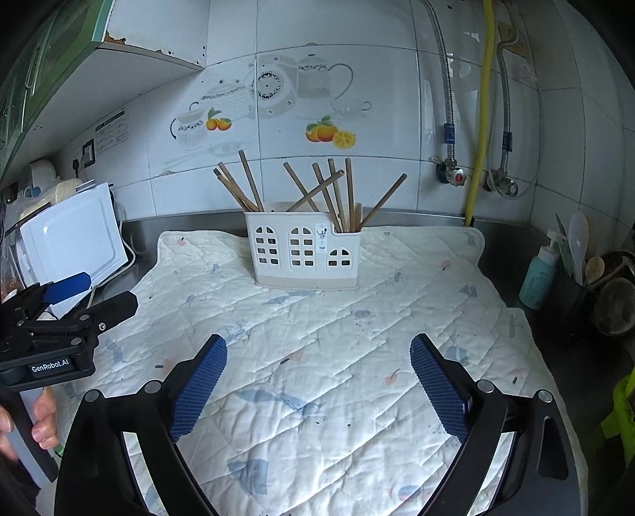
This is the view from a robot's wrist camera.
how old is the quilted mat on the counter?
Can't tell its age from a photo.

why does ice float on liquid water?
Water expands as it freezes, so ice is less dense than the liquid.

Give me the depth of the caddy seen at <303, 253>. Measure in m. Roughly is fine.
0.40 m

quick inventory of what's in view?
white basket, chopsticks, quilted mat, pump bottle, utensils, hoses, yellow pipe, grippers

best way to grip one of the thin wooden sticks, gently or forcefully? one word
Gently

